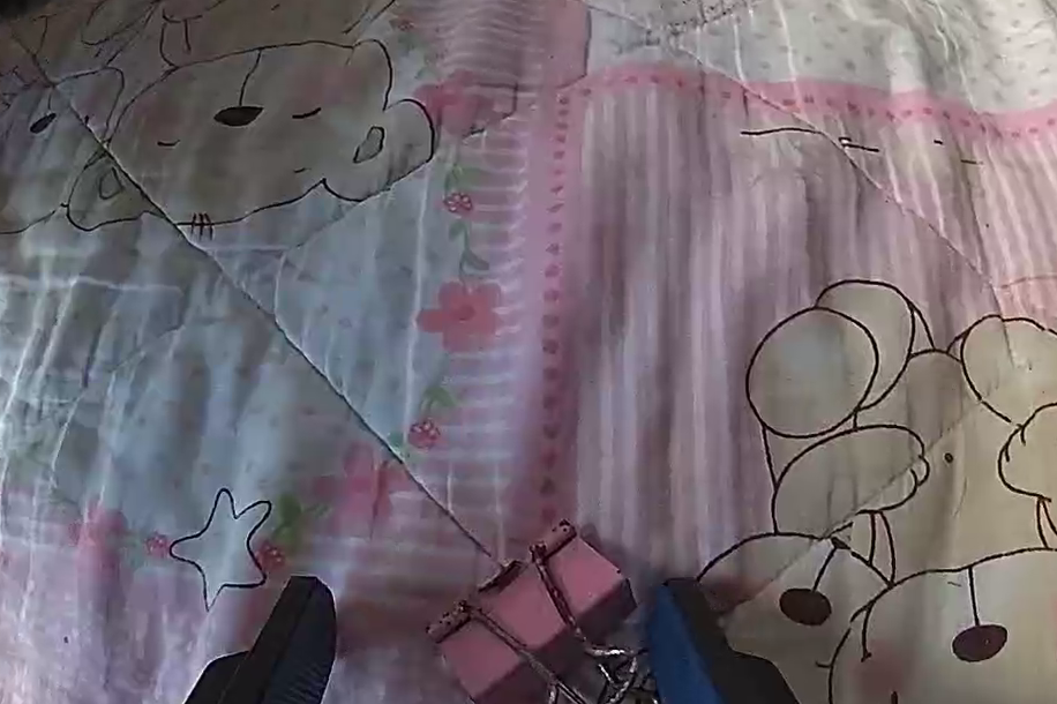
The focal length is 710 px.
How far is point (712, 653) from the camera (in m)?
0.09
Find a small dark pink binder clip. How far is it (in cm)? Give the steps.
Pixel: (545, 613)
Edge pixels: (474, 700), (624, 579)
Apparent size = √((624 - 474)² + (700 - 579)²) = 193 px
Actual size ≈ 3.2 cm
Distance from the camera = focal length × actual size / apparent size = 710 × 3.2 / 193 = 11.8 cm
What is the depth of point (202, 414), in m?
0.14
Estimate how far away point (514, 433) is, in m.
0.13
